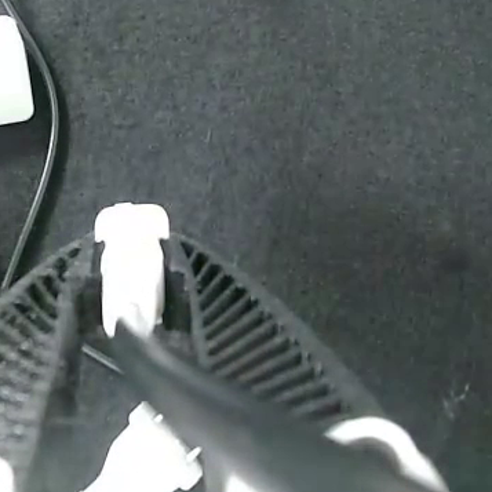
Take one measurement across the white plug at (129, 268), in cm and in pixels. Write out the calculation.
Physical size ≈ 1.2 cm
Edge pixels: (101, 271), (163, 265)
Size in pixels = √((163 - 101)² + (271 - 265)²) = 62 px
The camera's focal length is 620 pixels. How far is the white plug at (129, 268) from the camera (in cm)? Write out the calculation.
Depth = focal length × physical size / size in pixels = 620 × 1.2 / 62 = 12.0 cm
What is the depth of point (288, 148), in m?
0.191
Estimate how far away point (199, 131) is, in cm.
19.7
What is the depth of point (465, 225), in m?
0.178
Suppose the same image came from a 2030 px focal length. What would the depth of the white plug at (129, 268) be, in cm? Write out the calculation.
Depth = focal length × physical size / size in pixels = 2030 × 1.2 / 62 = 39.3 cm
